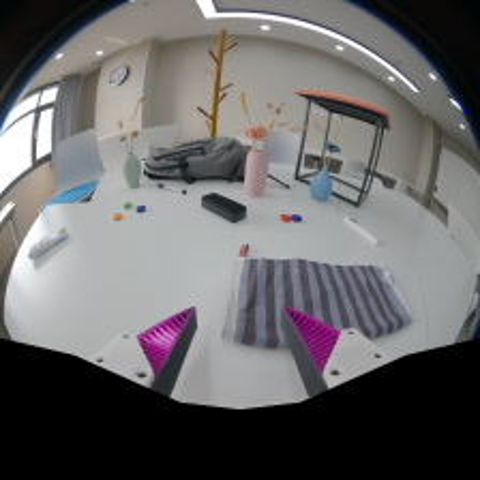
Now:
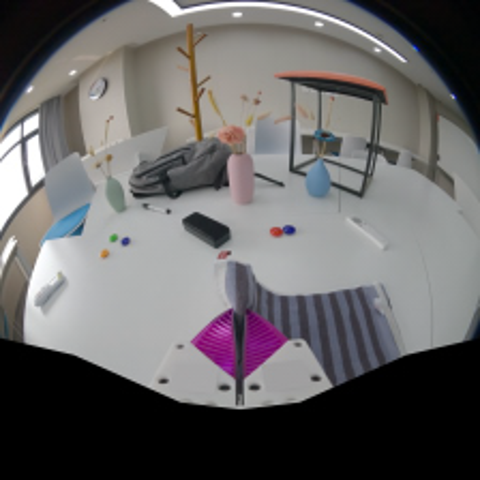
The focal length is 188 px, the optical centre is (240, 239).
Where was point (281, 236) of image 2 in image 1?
[290, 222]
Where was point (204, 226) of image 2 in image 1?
[223, 203]
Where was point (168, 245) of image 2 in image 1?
[185, 216]
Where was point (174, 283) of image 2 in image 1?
[193, 245]
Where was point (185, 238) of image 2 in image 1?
[202, 214]
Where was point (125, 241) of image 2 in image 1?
[140, 208]
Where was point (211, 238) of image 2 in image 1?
[229, 213]
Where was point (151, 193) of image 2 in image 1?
[166, 176]
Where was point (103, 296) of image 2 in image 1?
[114, 251]
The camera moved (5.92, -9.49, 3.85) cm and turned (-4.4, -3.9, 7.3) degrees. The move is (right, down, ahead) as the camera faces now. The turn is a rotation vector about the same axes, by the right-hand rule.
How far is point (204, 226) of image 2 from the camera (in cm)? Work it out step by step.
In image 1: (223, 203)
Lens distortion: small
Without the rotation = (223, 203) rotated by (4.4, 3.9, -7.3) degrees = (230, 190)
Parallax in y = 190 − 226 = -36 px
Pixels from centre = 190 − 239 = -49 px
Depth = (focal length × move down − pixels from centre × move ahead) ÷ parallax = (188 × (-9.49) − (-49) × 3.85) ÷ (-36) = (-1784.12 − (-188.65)) ÷ (-36) = -1595.47 ÷ (-36) = 44.3 cm
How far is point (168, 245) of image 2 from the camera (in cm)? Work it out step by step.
In image 1: (185, 216)
Lens distortion: small
Without the rotation = (185, 216) rotated by (4.4, 3.9, -7.3) degrees = (195, 208)
Parallax in y = 208 − 245 = -37 px
Pixels from centre = 208 − 239 = -31 px
Depth = (focal length × move down − pixels from centre × move ahead) ÷ parallax = (188 × (-9.49) − (-31) × 3.85) ÷ (-37) = (-1784.12 − (-119.35)) ÷ (-37) = -1664.77 ÷ (-37) = 45.0 cm
